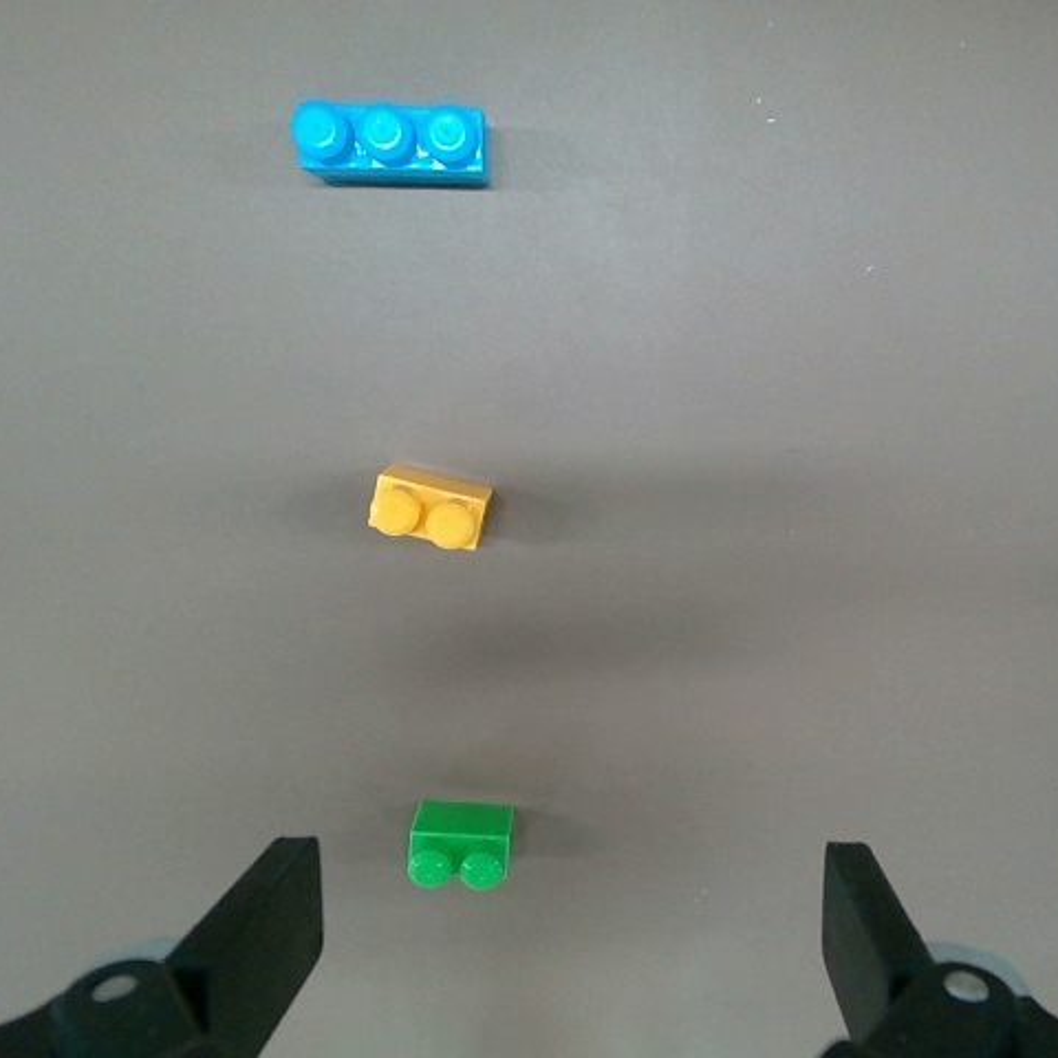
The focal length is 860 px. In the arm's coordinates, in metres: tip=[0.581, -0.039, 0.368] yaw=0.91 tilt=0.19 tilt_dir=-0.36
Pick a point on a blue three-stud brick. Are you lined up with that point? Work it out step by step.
Blue three-stud brick: at (395, 144)
Where the gripper would land: (577, 477)
Offset right in the picture ≈ -0.087 m
Offset up in the picture ≈ 0.185 m
Picture right, in the arm's axes = (cos(yaw), sin(yaw)) = (cos(0.91), sin(0.91)) = (0.614, 0.790)
Picture up, in the arm's axes = (-sin(yaw), cos(yaw)) = (-0.790, 0.614)
Move = offset right · picture right + offset up · picture up = -0.087 · (0.614, 0.790) + 0.185 · (-0.790, 0.614) = (-0.200, 0.045) m
New position = tip + move = (0.581, -0.039) + (-0.200, 0.045) = (0.381, 0.006) m
Length of the move = √((-0.200)² + 0.045²) = 0.205 m
Lined up (within 0.02 m)? 0.205 ≥ 0.02, so no
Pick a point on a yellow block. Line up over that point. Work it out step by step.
Yellow block: at (439, 508)
Where the gripper would land: (577, 477)
Offset right in the picture ≈ -0.076 m
Offset up in the picture ≈ -0.005 m
Picture right, in the arm's axes = (cos(yaw), sin(yaw)) = (cos(0.91), sin(0.91)) = (0.614, 0.790)
Picture up, in the arm's axes = (-sin(yaw), cos(yaw)) = (-0.790, 0.614)
Move = offset right · picture right + offset up · picture up = -0.076 · (0.614, 0.790) + (-0.005) · (-0.790, 0.614) = (-0.043, -0.063) m
New position = tip + move = (0.581, -0.039) + (-0.043, -0.063) = (0.538, -0.102) m
Length of the move = √((-0.043)² + (-0.063)²) = 0.076 m
Lined up before moving (within 0.02 m)? 0.076 ≥ 0.02, so no
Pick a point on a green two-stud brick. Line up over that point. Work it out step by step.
Green two-stud brick: at (459, 838)
Where the gripper would land: (577, 477)
Offset right in the picture ≈ -0.081 m
Offset up in the picture ≈ -0.221 m
Picture right, in the arm's axes = (cos(yaw), sin(yaw)) = (cos(0.91), sin(0.91)) = (0.614, 0.790)
Picture up, in the arm's axes = (-sin(yaw), cos(yaw)) = (-0.790, 0.614)
Move = offset right · picture right + offset up · picture up = -0.081 · (0.614, 0.790) + (-0.221) · (-0.790, 0.614) = (0.125, -0.200) m
New position = tip + move = (0.581, -0.039) + (0.125, -0.200) = (0.706, -0.239) m
Length of the move = √(0.125² + (-0.200)²) = 0.236 m
Lined up before moving (within 0.02 m)? 0.236 ≥ 0.02, so no
